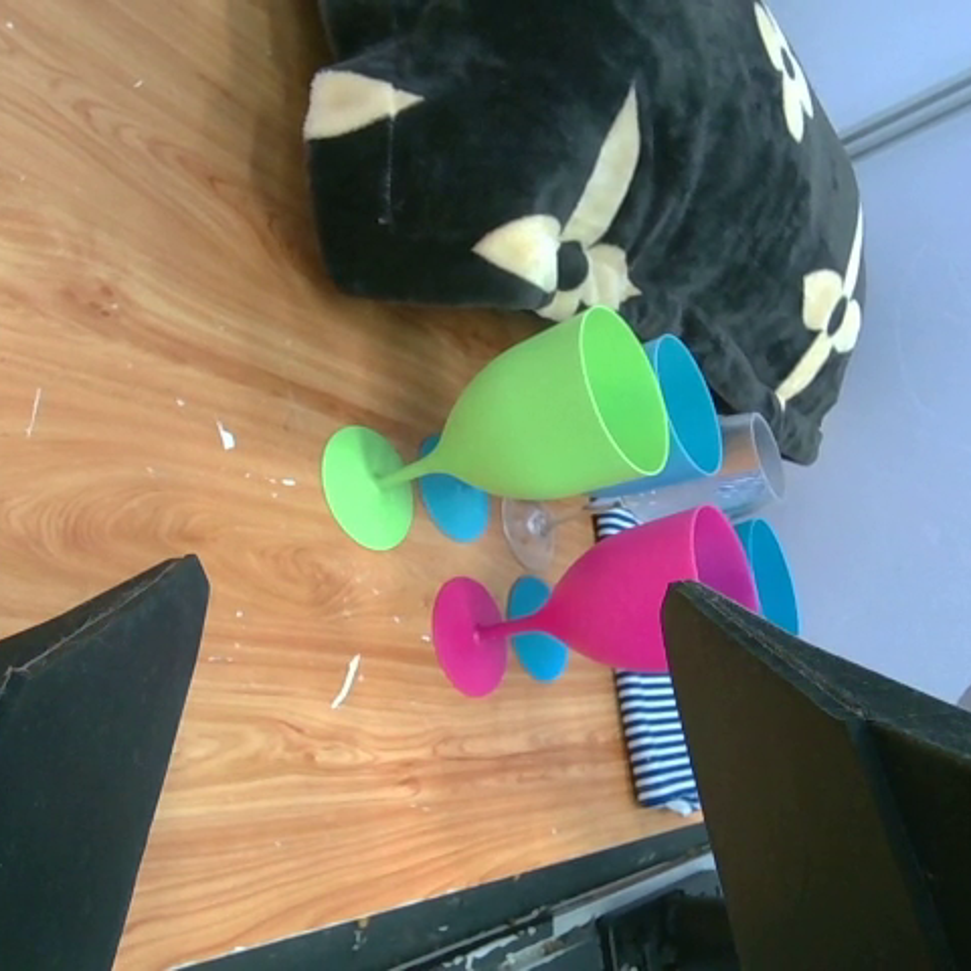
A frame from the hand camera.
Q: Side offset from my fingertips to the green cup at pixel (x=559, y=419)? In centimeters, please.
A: right by 5 cm
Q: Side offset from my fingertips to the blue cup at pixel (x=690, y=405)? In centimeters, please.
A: right by 14 cm
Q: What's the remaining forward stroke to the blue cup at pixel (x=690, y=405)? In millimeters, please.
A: about 259 mm
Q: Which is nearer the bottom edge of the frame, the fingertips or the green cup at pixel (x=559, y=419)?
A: the fingertips
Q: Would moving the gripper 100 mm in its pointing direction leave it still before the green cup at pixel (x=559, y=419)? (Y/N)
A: Y
